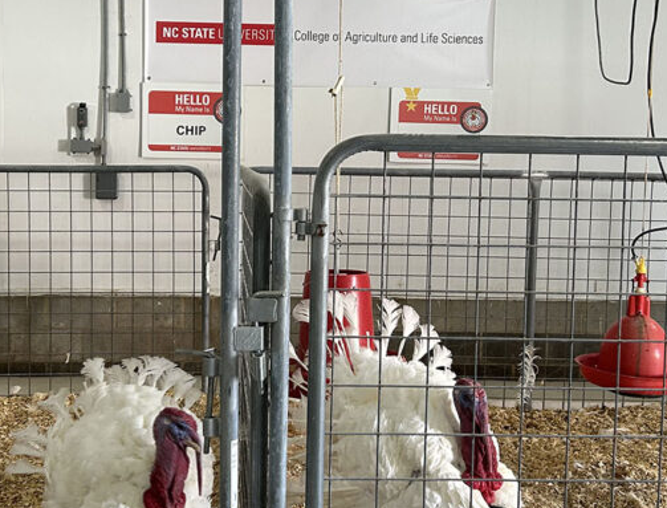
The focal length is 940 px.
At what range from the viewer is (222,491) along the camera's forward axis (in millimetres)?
2202

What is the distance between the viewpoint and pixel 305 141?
6369 mm

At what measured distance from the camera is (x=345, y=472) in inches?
121

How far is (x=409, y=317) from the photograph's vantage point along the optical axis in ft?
11.2

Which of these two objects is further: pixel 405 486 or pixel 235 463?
pixel 405 486

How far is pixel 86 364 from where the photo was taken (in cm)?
365

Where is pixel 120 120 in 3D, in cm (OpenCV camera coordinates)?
(-144, -90, 624)

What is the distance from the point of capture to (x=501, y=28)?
6.39 meters

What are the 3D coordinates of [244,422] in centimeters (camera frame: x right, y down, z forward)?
(-30, 56, 319)

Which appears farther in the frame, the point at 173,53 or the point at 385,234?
the point at 173,53

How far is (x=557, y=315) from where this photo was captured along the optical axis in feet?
22.0

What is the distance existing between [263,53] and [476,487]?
391 cm

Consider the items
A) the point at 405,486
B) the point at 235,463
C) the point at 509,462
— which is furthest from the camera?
the point at 509,462

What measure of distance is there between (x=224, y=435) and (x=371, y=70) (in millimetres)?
4445

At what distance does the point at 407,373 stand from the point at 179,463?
894mm

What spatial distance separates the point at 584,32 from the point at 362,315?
3.39m

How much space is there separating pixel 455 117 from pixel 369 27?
0.84 m

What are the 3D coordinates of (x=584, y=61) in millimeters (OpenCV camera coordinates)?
(1707, -1317, 6477)

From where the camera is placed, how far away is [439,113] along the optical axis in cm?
638

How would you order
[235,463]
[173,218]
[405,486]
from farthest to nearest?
1. [173,218]
2. [405,486]
3. [235,463]

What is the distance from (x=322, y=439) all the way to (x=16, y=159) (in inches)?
180

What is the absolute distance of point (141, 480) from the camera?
2.68 metres

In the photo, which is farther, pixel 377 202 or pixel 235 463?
pixel 377 202
